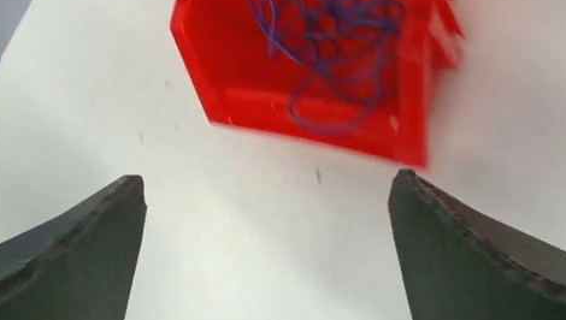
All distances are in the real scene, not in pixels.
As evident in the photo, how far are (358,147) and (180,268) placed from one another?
0.474ft

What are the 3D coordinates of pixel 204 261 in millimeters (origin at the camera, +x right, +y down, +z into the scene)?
(-47, 60, 315)

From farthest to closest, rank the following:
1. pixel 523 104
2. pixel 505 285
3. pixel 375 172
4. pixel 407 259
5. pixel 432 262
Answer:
pixel 375 172
pixel 523 104
pixel 407 259
pixel 432 262
pixel 505 285

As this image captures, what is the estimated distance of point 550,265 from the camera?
8.2 centimetres

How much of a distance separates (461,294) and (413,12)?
0.404 ft

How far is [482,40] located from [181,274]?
217 mm

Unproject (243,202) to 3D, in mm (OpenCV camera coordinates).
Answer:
(-23, 25, 307)

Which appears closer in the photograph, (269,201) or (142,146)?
(269,201)

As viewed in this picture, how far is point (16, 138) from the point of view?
1.325 ft

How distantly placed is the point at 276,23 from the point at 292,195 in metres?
0.10

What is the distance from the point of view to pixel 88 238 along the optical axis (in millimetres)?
104

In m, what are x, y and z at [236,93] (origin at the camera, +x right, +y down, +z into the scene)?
(-0.024, -0.034, 0.264)

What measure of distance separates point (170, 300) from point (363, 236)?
5.11 inches

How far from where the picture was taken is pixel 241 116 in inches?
10.62

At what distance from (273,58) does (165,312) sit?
0.552 ft

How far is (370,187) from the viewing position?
0.899 ft

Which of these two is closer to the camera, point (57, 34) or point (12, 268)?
point (12, 268)

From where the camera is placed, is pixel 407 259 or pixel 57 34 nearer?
pixel 407 259

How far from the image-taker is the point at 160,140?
339 millimetres

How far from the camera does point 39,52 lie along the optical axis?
40.3 centimetres

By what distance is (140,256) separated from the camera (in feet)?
1.10

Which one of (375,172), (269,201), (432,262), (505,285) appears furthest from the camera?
(269,201)

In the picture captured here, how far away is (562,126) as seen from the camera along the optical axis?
0.777 feet
